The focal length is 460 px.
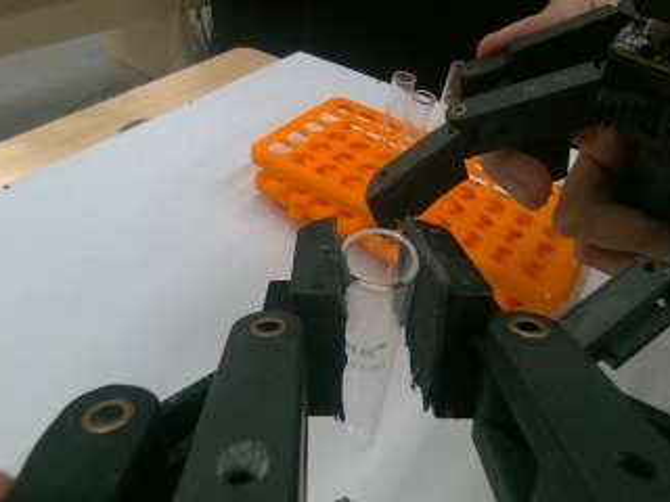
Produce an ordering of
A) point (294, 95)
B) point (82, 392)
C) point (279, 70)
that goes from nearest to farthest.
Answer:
point (82, 392)
point (294, 95)
point (279, 70)

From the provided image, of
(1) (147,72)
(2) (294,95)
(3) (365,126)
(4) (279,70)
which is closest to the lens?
(3) (365,126)

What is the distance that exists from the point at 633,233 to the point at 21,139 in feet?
1.704

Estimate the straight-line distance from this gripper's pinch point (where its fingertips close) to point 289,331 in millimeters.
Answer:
44

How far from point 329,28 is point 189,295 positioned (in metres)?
1.144

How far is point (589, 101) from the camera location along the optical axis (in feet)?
0.497

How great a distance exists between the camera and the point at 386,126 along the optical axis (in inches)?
13.37

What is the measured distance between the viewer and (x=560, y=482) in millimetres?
50

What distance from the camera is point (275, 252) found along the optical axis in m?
0.337

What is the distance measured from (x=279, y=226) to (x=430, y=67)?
909 millimetres

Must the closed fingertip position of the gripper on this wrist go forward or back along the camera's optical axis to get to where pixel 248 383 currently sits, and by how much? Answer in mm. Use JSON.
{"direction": "back", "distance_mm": 51}

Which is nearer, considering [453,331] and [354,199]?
[453,331]

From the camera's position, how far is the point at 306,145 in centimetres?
35.5

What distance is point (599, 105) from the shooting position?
148 millimetres

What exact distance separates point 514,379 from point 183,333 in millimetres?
250

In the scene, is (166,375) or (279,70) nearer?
(166,375)

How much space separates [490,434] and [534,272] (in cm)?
23.0

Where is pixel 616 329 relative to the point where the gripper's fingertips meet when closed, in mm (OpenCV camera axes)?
(63, 18, 3)

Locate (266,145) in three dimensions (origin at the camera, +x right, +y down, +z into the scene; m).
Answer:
(-0.053, -0.081, 0.349)

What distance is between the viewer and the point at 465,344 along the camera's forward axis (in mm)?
77

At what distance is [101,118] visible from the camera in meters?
0.488

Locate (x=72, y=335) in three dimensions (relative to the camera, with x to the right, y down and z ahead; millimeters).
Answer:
(-160, 52, 271)

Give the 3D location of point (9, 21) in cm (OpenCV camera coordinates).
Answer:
(-93.8, -66.1, 127.7)

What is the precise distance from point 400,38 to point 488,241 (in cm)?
98.5

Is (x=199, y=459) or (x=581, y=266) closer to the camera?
(x=199, y=459)

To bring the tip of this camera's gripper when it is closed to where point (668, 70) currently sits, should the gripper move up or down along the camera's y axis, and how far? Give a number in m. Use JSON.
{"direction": "up", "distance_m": 0.054}

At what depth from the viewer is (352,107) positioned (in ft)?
1.338
